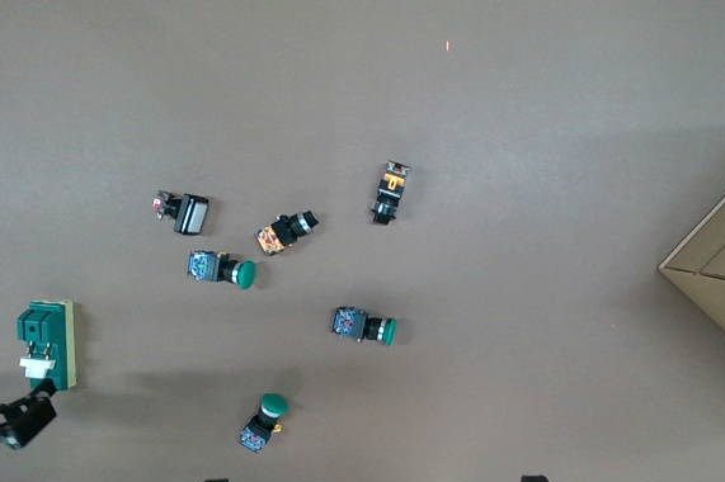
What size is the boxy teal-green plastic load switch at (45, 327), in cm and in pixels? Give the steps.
Actual size ≈ 10.1 cm
Edges: (44, 300), (48, 376)
Size in pixels = √((48 - 44)² + (376 - 300)²) = 76 px
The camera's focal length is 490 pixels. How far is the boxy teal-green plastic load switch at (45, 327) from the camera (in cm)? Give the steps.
Depth = focal length · actual size / size in pixels = 490 · 10.1 / 76 = 65.1 cm
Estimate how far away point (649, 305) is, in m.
0.65
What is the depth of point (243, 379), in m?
0.68
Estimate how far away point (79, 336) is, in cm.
67.7
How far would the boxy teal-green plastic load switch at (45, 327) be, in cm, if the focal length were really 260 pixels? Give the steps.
Depth = focal length · actual size / size in pixels = 260 · 10.1 / 76 = 34.6 cm
